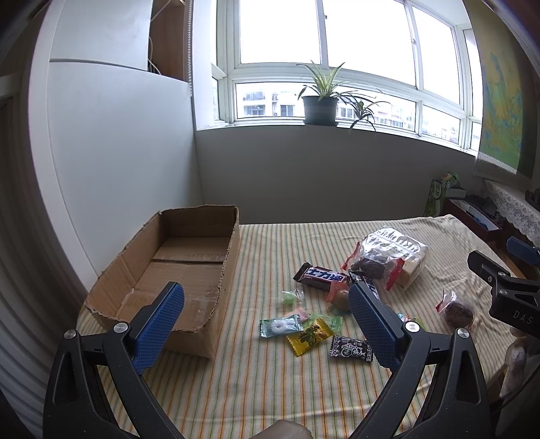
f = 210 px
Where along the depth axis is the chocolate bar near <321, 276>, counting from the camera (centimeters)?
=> Looks like 27.3 cm.
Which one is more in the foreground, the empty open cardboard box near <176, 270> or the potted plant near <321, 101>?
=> The empty open cardboard box.
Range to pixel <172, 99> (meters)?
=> I'd say 0.508 m.
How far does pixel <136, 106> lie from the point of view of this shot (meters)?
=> Roughly 0.343 m from the viewpoint.
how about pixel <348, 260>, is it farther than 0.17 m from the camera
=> yes
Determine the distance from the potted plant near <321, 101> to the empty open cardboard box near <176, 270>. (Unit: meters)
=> About 0.729 m apart.
